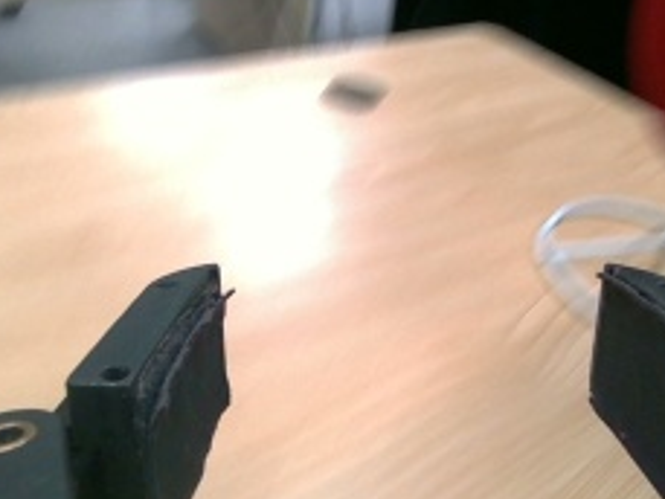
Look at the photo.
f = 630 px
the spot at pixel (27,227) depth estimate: 0.346 m
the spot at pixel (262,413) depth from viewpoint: 0.271 m
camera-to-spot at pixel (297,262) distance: 0.353 m
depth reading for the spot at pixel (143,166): 0.408 m
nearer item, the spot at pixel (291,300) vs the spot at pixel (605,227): The spot at pixel (291,300)
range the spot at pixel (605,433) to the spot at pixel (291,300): 0.165 m
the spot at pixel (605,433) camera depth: 0.286 m
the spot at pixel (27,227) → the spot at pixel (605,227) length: 0.359 m
